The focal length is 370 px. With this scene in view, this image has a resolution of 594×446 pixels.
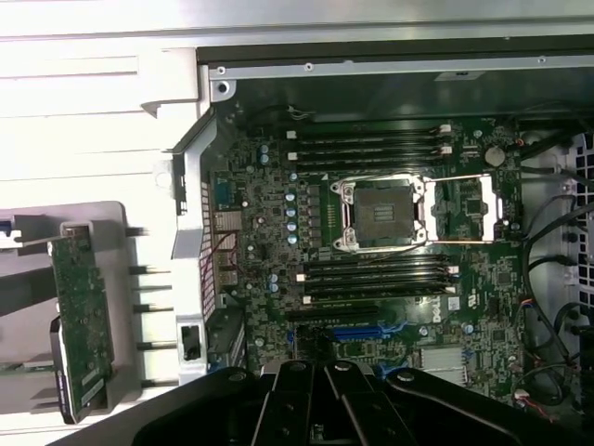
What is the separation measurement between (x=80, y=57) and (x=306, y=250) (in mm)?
302

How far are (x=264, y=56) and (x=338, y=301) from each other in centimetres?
23.5

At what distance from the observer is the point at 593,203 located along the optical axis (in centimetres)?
31.2

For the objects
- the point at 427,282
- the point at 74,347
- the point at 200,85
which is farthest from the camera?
the point at 427,282

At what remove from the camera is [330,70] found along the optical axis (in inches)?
8.24

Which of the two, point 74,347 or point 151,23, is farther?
point 151,23

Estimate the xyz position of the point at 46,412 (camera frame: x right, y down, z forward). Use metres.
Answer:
(-0.243, 0.180, 0.352)

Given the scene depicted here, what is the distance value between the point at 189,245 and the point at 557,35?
0.25 meters

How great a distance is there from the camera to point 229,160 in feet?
1.17

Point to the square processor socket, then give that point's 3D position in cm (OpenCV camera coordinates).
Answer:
(380, 214), at (8.3, -1.3, 35.9)

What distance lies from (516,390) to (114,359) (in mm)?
410

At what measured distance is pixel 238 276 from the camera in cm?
35.7

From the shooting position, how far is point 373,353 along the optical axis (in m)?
0.36

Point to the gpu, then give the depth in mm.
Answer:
(82, 317), 315 mm

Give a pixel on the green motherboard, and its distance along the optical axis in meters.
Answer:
[270,205], 0.358 meters

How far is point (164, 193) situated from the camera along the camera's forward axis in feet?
0.73

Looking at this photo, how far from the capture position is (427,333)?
0.37 meters

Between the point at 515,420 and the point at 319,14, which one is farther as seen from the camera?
the point at 319,14

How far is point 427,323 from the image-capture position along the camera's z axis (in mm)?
366

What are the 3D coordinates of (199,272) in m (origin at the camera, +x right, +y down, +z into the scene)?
(-0.055, 0.026, 0.208)
